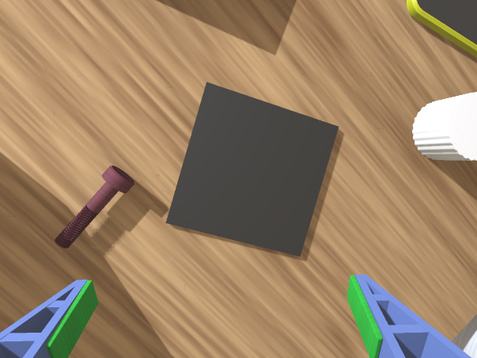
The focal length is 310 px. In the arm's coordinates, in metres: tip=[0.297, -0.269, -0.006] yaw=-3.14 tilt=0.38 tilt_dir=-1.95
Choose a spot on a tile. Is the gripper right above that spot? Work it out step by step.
Tile: pixel (251, 171)
Spot straight below the gripper: (214, 238)
Offset right in the image ≈ 0.022 m
Offset up in the image ≈ 0.039 m
Image right, in the arm's axes = (cos(yaw), sin(yaw)) = (cos(-3.14), sin(-3.14)) = (-1.000, -0.002)
Image up, in the arm's axes = (-sin(yaw), cos(yaw)) = (0.002, -1.000)
Move = offset right × image right + offset up × image up = 0.022 × (-1.000, -0.002) + 0.039 × (0.002, -1.000) = (-0.022, -0.039) m
Goal = tip + move = (0.297, -0.269) + (-0.022, -0.039) = (0.275, -0.308) m
Length of the move = √((-0.022)² + (-0.039)²) = 0.045 m
Lined up (within 0.02 m)? 0.045 ≥ 0.02, so no
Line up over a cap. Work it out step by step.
Cap: pixel (460, 127)
Spot straight below the gripper: (214, 238)
Offset right in the image ≈ 0.133 m
Offset up in the image ≈ 0.062 m
Image right, in the arm's axes = (cos(yaw), sin(yaw)) = (cos(-3.14), sin(-3.14)) = (-1.000, -0.002)
Image up, in the arm's axes = (-sin(yaw), cos(yaw)) = (0.002, -1.000)
Move = offset right × image right + offset up × image up = 0.133 × (-1.000, -0.002) + 0.062 × (0.002, -1.000) = (-0.133, -0.062) m
Goal = tip + move = (0.297, -0.269) + (-0.133, -0.062) = (0.164, -0.331) m
Length of the move = √((-0.133)² + (-0.062)²) = 0.147 m
Lined up already (within 0.02 m)? 0.147 ≥ 0.02, so no
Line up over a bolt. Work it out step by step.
Bolt: pixel (96, 204)
Spot straight below the gripper: (214, 238)
Offset right in the image ≈ -0.060 m
Offset up in the image ≈ 0.024 m
Image right, in the arm's axes = (cos(yaw), sin(yaw)) = (cos(-3.14), sin(-3.14)) = (-1.000, -0.002)
Image up, in the arm's axes = (-sin(yaw), cos(yaw)) = (0.002, -1.000)
Move = offset right × image right + offset up × image up = -0.060 × (-1.000, -0.002) + 0.024 × (0.002, -1.000) = (0.060, -0.024) m
Goal = tip + move = (0.297, -0.269) + (0.060, -0.024) = (0.357, -0.293) m
Length of the move = √(0.060² + (-0.024)²) = 0.065 m
Lined up already (within 0.02 m)? 0.065 ≥ 0.02, so no
